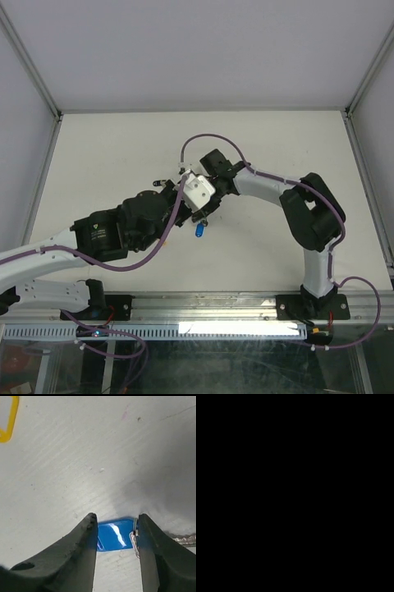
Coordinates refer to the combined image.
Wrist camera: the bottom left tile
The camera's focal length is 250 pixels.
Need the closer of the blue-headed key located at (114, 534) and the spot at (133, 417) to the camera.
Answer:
Going with the spot at (133, 417).
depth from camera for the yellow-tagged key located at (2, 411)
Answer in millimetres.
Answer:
200 mm, roughly.
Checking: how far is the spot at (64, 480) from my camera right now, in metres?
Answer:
Approximately 0.192 m.
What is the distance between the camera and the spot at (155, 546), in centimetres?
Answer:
Depth: 9.3 cm.
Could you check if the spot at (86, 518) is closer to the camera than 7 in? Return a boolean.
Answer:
True
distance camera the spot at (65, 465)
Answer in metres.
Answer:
Somewhere near 0.186 m.
